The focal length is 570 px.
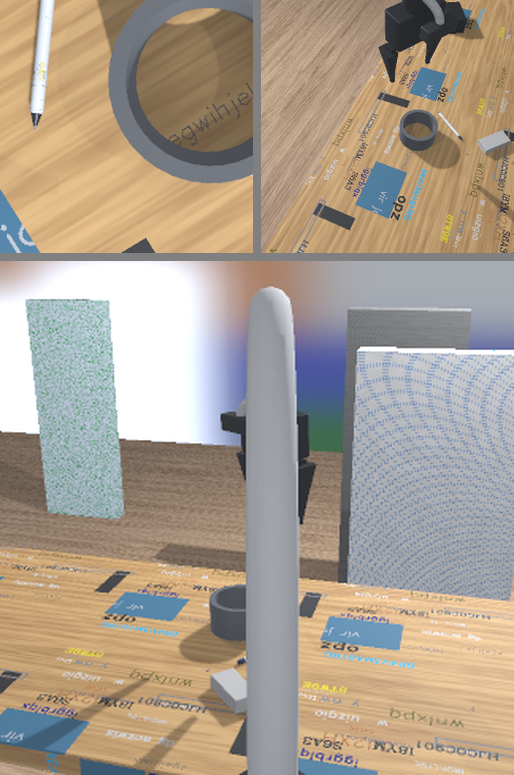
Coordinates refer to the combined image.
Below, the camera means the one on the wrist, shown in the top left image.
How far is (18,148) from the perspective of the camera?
31.0 centimetres

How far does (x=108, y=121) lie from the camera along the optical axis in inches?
11.93

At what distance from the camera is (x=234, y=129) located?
29.6 cm

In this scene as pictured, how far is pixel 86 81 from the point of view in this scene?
0.992 ft

